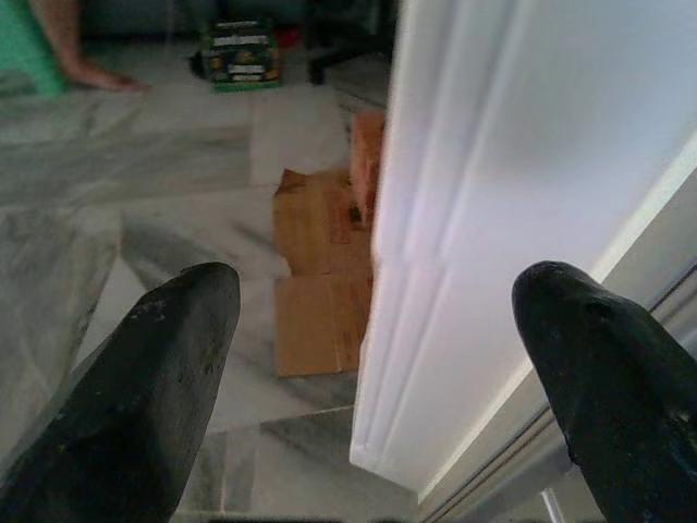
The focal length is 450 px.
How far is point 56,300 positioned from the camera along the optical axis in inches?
35.69

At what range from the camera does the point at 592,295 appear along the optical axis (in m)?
0.075

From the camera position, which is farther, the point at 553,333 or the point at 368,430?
the point at 368,430

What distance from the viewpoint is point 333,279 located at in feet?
3.085

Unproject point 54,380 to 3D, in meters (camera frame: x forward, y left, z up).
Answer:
(0.805, 0.548, -0.219)

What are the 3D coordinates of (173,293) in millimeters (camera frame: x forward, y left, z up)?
(74, 30, -5)

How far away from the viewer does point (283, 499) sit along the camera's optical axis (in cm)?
68.9

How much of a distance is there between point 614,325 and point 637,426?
0.015 m

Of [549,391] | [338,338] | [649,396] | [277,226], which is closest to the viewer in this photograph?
[649,396]

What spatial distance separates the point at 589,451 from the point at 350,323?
0.810 metres

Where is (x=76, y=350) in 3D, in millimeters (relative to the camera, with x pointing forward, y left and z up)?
(842, 531, -170)

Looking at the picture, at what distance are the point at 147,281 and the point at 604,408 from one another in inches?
39.01

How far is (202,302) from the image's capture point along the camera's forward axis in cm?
7.7

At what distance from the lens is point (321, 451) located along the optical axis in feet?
2.414

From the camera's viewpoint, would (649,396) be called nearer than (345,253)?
Yes

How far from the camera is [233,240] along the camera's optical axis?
1012 mm

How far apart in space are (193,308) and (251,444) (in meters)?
0.744

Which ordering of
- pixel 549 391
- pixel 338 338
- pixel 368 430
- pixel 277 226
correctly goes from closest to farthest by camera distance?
pixel 549 391
pixel 368 430
pixel 338 338
pixel 277 226

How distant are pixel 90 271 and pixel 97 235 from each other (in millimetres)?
107

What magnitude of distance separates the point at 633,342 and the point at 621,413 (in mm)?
11

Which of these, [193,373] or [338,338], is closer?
[193,373]

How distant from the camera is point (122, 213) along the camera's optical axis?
106.3cm

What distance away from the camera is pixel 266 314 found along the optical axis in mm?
893
